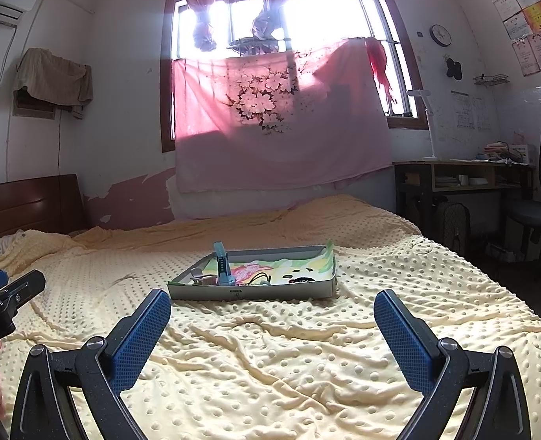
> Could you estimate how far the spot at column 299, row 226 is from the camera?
1.10 m
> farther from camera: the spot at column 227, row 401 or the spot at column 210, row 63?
the spot at column 210, row 63
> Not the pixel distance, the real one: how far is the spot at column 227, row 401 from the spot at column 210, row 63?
1.73 m
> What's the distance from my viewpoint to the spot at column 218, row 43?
1.33 m
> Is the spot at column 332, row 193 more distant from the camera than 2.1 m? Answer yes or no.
no
